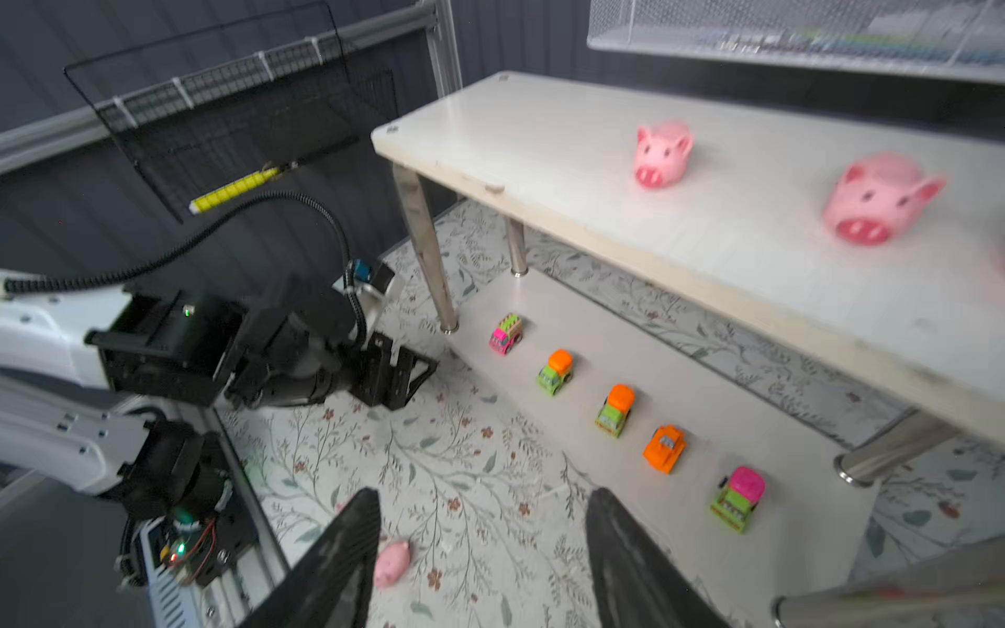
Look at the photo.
Give your best guess for how wide the pig at [661, 153] is.
A. 30 millimeters
B. 62 millimeters
C. 14 millimeters
A.
Tell me the distance from the camera to the orange car at [668, 443].
A. 764 millimeters
B. 364 millimeters
C. 173 millimeters
B.
How far would I have to move to get from the pig at [661, 153] to the orange car at [668, 443] in a straight line?
A. 450 millimeters
B. 281 millimeters
C. 175 millimeters
D. 722 millimeters
B.
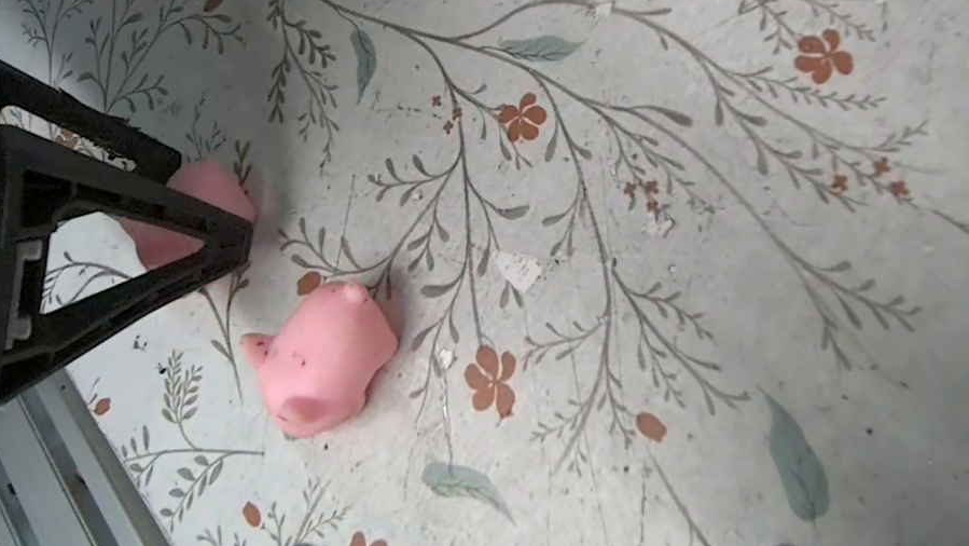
Tell me the distance from the camera to the pig at [318, 366].
A. 207 millimeters
B. 106 millimeters
C. 55 millimeters
A.
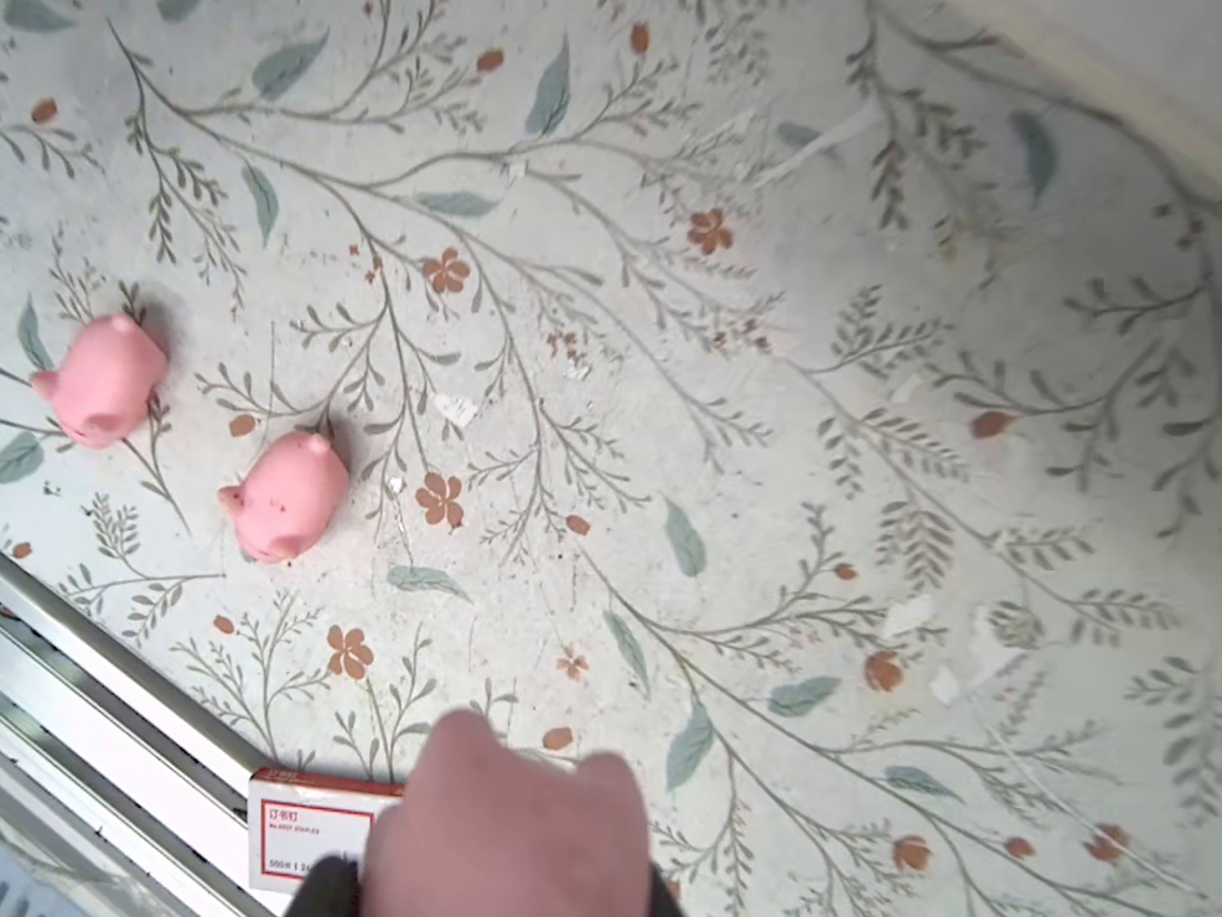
Tell me the distance from the camera to the pig at [110, 371].
A. 529 millimeters
B. 970 millimeters
C. 288 millimeters
C.
